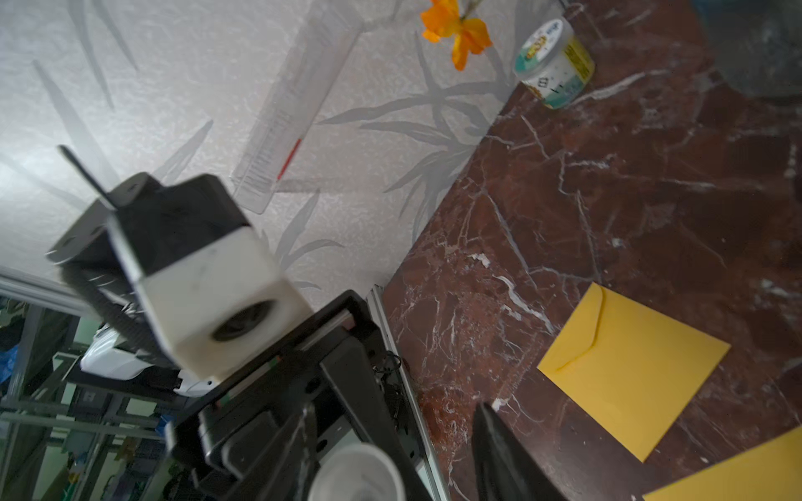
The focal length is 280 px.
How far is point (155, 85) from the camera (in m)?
0.497
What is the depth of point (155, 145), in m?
0.532
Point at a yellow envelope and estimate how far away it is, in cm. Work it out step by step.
Location: (628, 360)
Edge pixels: (587, 413), (662, 314)
Span in the image = sqrt((662 - 587)^2 + (413 - 314)^2) = 124 px
Actual span: about 10.9 cm
Depth = focal length * actual span / span in the image = 280 * 10.9 / 124 = 24.6 cm
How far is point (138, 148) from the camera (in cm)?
52.8
